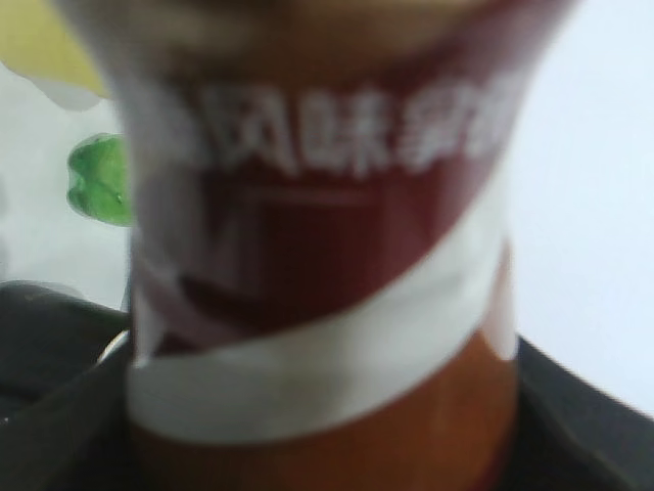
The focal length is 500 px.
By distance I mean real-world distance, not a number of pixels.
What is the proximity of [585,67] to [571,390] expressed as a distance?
447 mm

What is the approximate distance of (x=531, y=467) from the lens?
70mm

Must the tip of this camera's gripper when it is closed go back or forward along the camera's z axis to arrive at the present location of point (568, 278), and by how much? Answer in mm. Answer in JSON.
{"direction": "forward", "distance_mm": 366}

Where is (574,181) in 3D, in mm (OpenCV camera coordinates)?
(227, -42, 468)

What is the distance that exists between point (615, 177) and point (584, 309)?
0.13 m

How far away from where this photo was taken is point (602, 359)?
0.50 metres

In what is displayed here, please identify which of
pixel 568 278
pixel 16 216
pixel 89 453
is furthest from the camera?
pixel 568 278

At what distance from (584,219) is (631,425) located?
45.3 centimetres

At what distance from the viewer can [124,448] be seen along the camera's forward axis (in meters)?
0.07

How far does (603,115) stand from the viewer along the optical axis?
1.488 feet

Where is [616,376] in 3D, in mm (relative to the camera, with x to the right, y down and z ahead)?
(286, 149, 504)

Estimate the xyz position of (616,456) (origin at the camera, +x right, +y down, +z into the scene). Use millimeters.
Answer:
(34, 27, 60)

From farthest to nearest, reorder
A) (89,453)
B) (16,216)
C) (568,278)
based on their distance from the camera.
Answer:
(568,278) > (16,216) > (89,453)

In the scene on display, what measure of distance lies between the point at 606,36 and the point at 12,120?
0.48 m

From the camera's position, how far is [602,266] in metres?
0.48

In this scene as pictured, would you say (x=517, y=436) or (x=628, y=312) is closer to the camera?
(x=517, y=436)

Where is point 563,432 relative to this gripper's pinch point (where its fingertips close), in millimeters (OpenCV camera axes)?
(32, 1, -55)

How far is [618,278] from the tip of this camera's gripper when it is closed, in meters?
0.45

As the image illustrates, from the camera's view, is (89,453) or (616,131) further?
(616,131)

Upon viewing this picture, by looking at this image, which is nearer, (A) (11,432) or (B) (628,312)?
(A) (11,432)

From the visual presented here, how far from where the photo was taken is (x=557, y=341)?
1.651ft

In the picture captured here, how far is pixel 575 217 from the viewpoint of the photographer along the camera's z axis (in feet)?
1.56

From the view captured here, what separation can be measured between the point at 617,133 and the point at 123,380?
487 millimetres

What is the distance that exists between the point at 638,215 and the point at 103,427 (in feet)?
1.66

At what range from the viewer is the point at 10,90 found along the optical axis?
341mm

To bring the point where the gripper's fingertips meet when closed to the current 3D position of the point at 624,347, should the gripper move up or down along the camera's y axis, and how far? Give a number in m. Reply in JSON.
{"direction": "down", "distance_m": 0.092}

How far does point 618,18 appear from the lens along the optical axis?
439 millimetres
